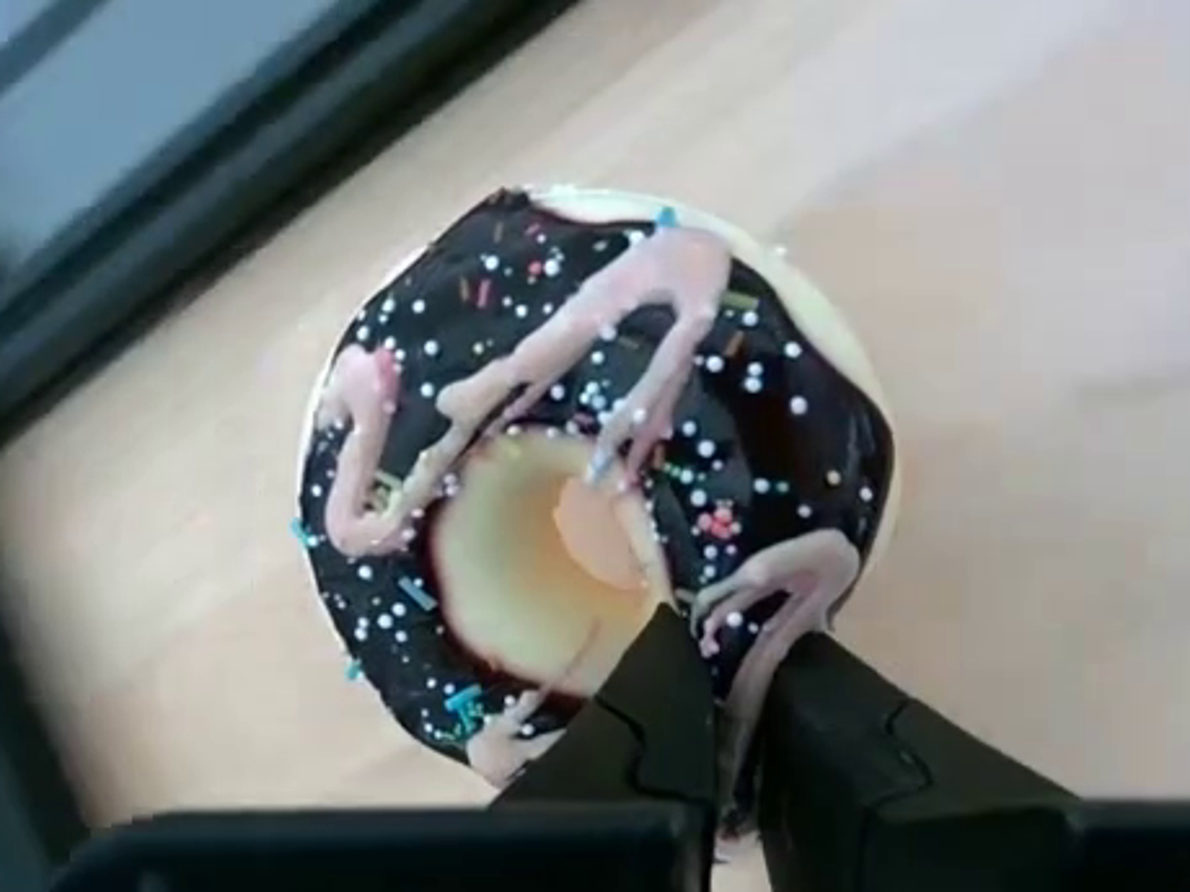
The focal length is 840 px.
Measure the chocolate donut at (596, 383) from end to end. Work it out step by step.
Physical span ≈ 7.3 cm
Opposite edges: (413, 736), (744, 239)
Span in the image = sqrt((744 - 413)^2 + (736 - 239)^2) = 597 px
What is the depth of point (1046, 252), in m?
0.15
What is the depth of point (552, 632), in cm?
10.4
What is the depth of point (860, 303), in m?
0.16
